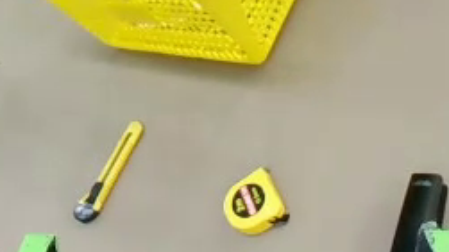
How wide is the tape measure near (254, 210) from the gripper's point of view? Approximately 6.0 cm
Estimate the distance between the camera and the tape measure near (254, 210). Approximately 64.9 cm
